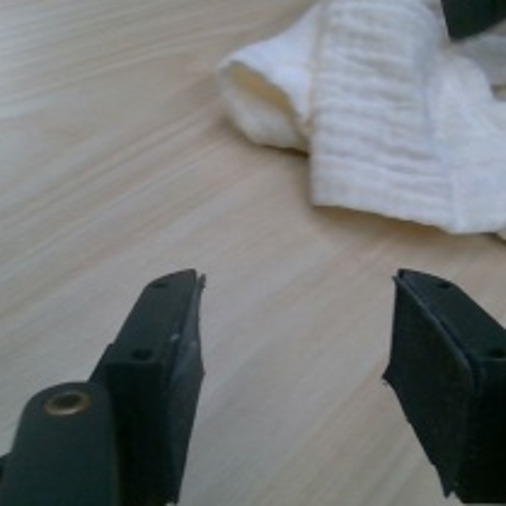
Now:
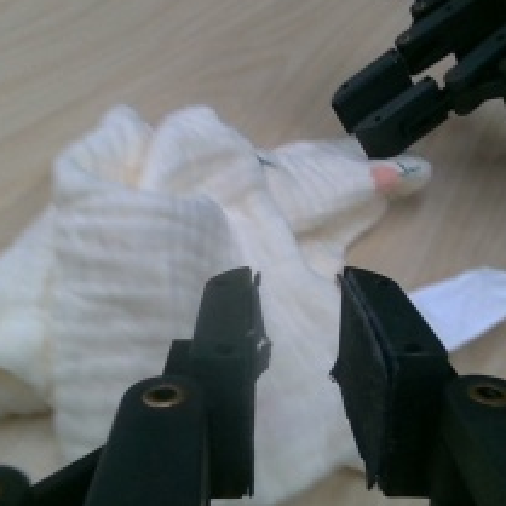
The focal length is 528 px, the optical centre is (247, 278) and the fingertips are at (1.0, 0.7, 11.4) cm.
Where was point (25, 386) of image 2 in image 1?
[294, 113]
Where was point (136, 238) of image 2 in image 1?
[396, 19]
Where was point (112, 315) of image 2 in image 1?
[366, 73]
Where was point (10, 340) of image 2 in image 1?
[291, 77]
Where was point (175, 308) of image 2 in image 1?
[412, 77]
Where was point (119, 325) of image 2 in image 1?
[371, 80]
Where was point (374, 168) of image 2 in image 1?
out of view
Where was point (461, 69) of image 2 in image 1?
out of view
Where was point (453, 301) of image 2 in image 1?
out of view
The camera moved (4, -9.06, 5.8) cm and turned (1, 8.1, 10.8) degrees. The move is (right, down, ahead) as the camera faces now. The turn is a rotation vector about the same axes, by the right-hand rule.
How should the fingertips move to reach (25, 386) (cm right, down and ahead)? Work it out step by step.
Match in image 1: (294, 113)
Lens distortion: small
With the camera's turn undone = (294, 113) rotated by (-1, -8.1, -10.8) degrees = (189, 124)
Parallax in y = 124 - 386 = -262 px
Pixels from centre = 124 - 278 = -154 px
Depth = (focal length * move down - pixels from centre * move ahead) / parallax = (528 * (-9.06) - (-154) * 5.8) / (-262) = (-4783.68 - (-893.2)) / (-262) = -3890.48 / (-262) = 14.8 cm
Right of the camera = (x - centre x) * depth / focal length = (25 - 247) * 14.8 / 528 = -6.2 cm
Down from the camera = (y - centre y) * depth / focal length = (386 - 278) * 14.8 / 528 = 3.0 cm
From the fingertips = (right, down, depth) - fingertips = (-6.2, 3.0, 14.8) - (1.0, 0.7, 11.4) = (-7.2, 2.3, 3.4) cm
If I closed now, would that point be between the fingertips? no
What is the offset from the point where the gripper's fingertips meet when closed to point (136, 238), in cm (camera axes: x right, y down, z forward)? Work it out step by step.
Match in image 1: (396, 19)
Lens distortion: small
With the camera's turn undone = (396, 19) rotated by (-1, -8.1, -10.8) degrees = (269, 20)
Parallax in y = 20 - 238 = -218 px
Pixels from centre = 20 - 278 = -258 px
Depth = (focal length * move down - pixels from centre * move ahead) / parallax = (528 * (-9.06) - (-258) * 5.8) / (-218) = (-4783.68 - (-1496.4)) / (-218) = -3287.28 / (-218) = 15.1 cm
Right of the camera = (x - centre x) * depth / focal length = (136 - 247) * 15.1 / 528 = -3.2 cm
Down from the camera = (y - centre y) * depth / focal length = (238 - 278) * 15.1 / 528 = -1.1 cm
From the fingertips = (right, down, depth) - fingertips = (-3.2, -1.1, 15.1) - (1.0, 0.7, 11.4) = (-4.2, -1.8, 3.7) cm
If I closed now, would that point be between the fingertips? no
